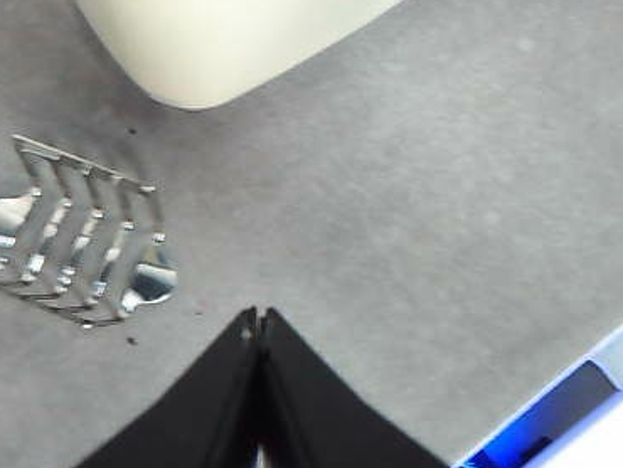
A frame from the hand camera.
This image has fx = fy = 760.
Checking: how far is the point at (169,238) from the rack @ (73,255)? Give it in millimetres. Number only. -> 55
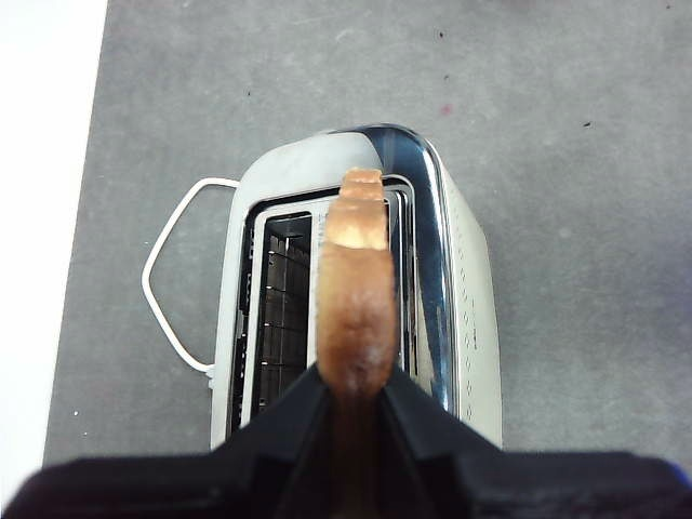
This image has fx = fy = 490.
Checking: how far is the point at (316,148) from the toaster @ (454,281)? Give it in millimetres. Number only. -> 128
